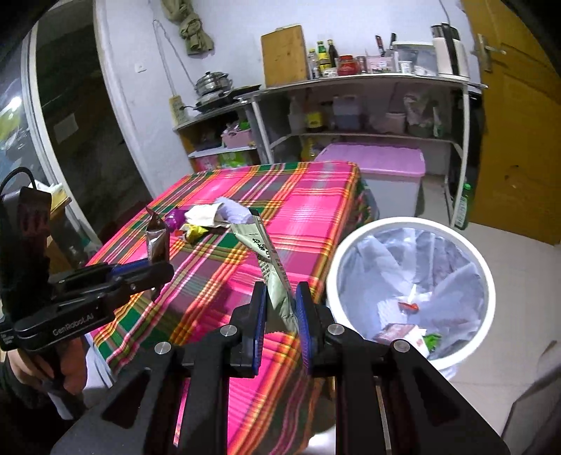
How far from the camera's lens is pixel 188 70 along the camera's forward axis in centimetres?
122.9

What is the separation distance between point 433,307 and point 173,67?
1.938 metres

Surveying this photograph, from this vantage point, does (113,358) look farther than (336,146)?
No

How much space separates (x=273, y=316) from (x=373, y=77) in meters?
0.910

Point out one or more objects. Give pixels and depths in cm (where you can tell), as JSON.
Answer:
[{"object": "green wrapper", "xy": [270, 266], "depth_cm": 12.6}, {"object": "white bin", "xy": [487, 280]}]

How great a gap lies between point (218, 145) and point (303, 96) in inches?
25.94

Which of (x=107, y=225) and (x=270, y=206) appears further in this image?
(x=107, y=225)

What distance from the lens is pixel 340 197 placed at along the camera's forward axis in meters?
0.356

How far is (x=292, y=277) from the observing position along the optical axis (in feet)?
0.814

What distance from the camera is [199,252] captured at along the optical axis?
0.332 m

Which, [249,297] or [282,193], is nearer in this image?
[249,297]

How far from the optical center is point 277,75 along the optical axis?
43.74 inches

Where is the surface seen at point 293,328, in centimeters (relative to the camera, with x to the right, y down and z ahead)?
(0.8, 5.5, 11.8)

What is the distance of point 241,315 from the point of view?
0.090 metres

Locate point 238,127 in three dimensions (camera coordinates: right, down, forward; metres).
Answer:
(-0.232, -0.616, 1.108)

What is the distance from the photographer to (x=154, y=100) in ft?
3.634

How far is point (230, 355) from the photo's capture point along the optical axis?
68mm

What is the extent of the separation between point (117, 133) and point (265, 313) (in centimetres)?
360.5
